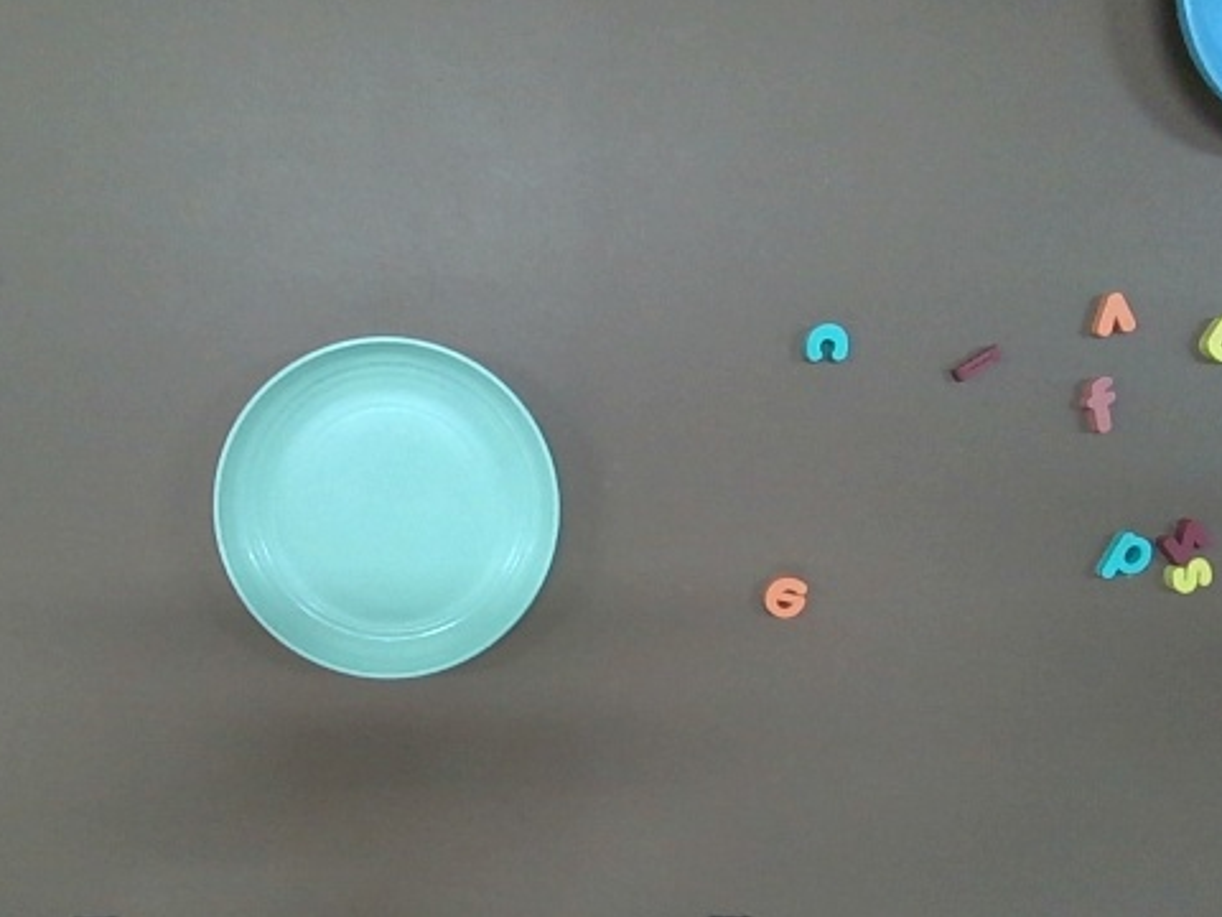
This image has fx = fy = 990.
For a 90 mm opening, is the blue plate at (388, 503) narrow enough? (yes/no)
no
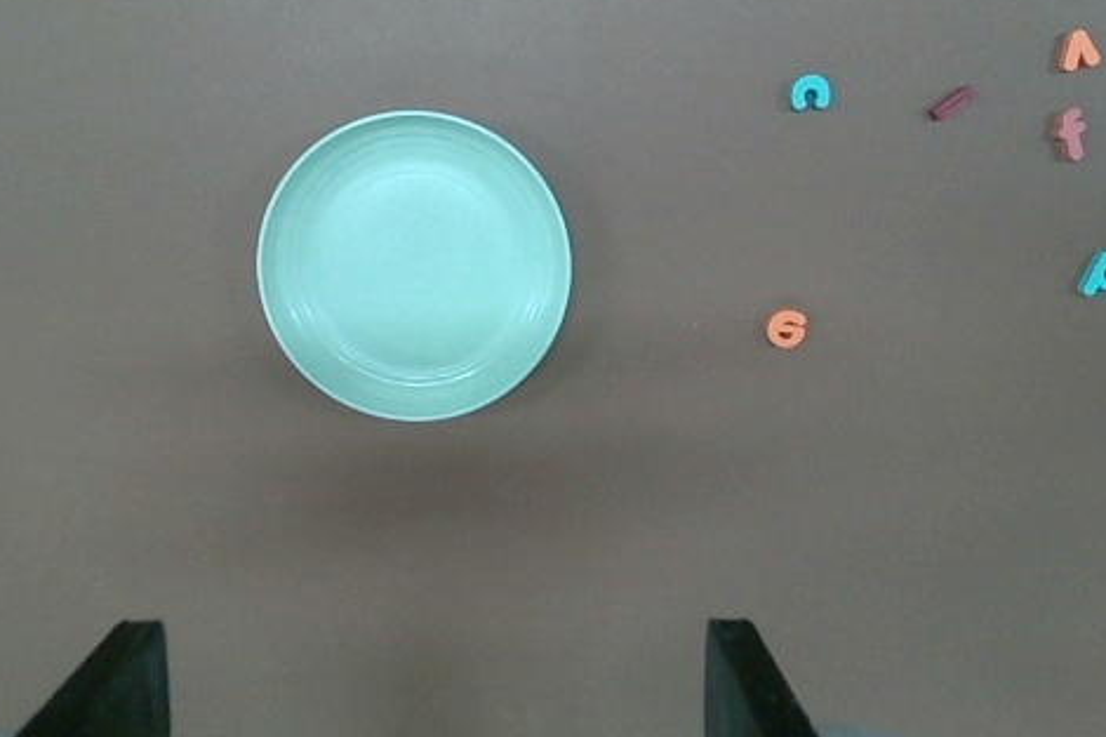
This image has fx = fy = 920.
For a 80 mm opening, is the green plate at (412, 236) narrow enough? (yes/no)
no
